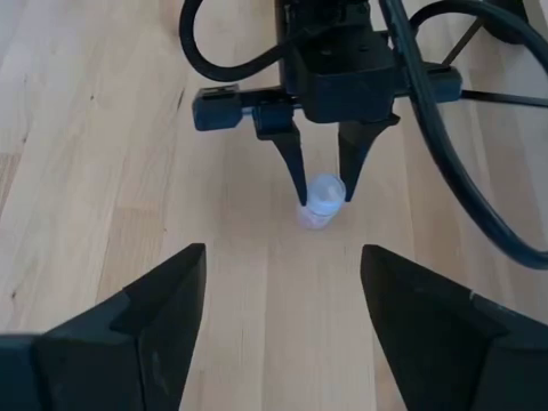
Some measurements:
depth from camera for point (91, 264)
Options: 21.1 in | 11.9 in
11.9 in
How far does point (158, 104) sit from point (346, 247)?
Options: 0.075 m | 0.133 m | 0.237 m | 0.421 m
0.237 m
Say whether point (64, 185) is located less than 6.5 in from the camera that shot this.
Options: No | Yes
No
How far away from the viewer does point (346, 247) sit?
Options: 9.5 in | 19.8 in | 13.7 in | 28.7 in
13.7 in
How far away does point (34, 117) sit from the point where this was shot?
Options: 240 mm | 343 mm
343 mm
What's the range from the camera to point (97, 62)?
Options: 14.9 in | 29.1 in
14.9 in
